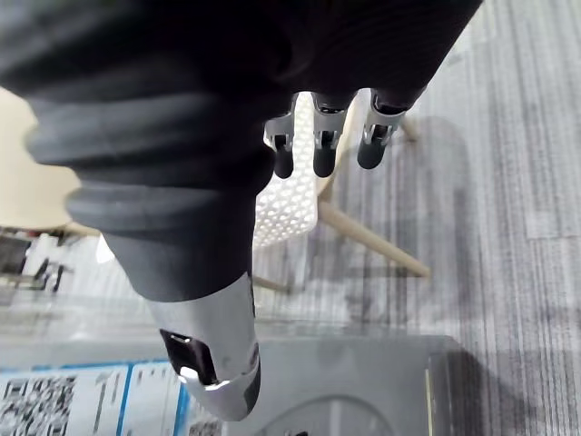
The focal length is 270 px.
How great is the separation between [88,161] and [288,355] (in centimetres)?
20.8

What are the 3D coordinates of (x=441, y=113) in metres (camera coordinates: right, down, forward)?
(0.365, -0.265, 0.635)

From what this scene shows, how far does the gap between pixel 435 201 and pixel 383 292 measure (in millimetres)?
230

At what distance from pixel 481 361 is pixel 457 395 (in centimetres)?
7.5

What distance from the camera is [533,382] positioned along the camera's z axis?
426 mm

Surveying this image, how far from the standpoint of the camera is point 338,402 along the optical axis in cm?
24.6

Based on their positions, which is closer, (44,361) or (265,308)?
(44,361)

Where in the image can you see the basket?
(286, 209)

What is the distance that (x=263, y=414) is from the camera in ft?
0.61

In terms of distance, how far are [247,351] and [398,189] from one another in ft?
2.14

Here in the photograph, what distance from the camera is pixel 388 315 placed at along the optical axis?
59.9 cm

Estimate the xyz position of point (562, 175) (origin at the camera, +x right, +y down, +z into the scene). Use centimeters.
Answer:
(48.3, -9.1, 46.8)

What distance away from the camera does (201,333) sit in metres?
0.07

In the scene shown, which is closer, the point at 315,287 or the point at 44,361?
the point at 44,361

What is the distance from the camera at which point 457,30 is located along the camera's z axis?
0.206 ft

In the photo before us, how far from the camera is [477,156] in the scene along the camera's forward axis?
565 mm

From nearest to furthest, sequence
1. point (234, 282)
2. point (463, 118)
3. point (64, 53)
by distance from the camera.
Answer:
point (64, 53) → point (234, 282) → point (463, 118)

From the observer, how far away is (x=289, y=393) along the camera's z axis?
0.21 meters
